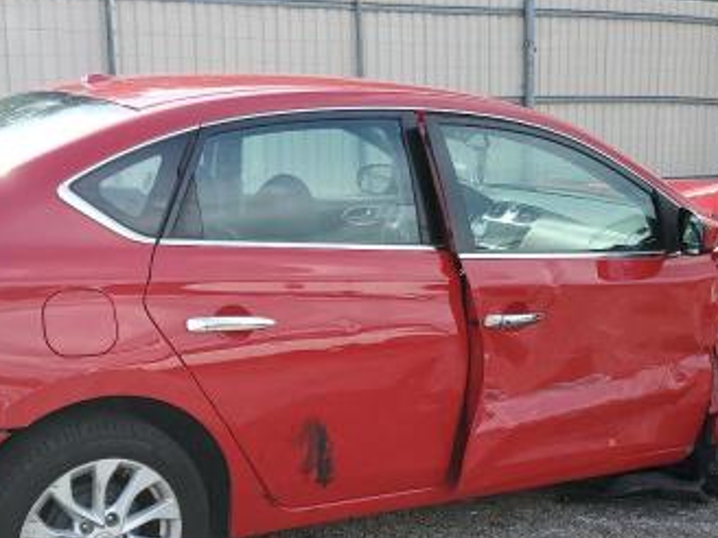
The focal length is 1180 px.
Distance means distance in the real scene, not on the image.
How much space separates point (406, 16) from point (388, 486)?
36.4ft

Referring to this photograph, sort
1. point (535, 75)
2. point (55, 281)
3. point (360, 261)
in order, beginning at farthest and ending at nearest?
point (535, 75), point (360, 261), point (55, 281)

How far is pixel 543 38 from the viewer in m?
15.5

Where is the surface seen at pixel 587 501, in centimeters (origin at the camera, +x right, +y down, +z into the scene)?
(86, 88, 451)

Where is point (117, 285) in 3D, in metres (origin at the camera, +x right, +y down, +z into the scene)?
(-0.63, 0.04, 3.04)

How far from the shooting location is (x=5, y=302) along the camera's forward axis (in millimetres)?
2878

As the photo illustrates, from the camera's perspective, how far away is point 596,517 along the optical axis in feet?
14.4

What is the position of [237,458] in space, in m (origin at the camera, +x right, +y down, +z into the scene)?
(-0.34, 0.53, 3.29)

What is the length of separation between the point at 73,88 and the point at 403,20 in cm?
1059

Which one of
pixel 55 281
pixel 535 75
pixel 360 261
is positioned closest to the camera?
pixel 55 281

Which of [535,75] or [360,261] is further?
[535,75]

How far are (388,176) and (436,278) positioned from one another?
35 centimetres

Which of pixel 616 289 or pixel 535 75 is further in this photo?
pixel 535 75

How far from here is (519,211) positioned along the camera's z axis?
13.1ft

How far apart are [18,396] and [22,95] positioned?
1425 mm

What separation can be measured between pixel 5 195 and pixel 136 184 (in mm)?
363

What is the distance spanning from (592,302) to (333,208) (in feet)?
3.22

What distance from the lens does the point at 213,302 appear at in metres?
3.19

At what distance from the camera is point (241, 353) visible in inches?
127

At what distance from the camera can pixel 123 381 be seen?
3.02 metres

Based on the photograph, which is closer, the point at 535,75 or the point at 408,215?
the point at 408,215

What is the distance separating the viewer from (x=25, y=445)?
294 cm

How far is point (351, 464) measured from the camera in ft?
11.5
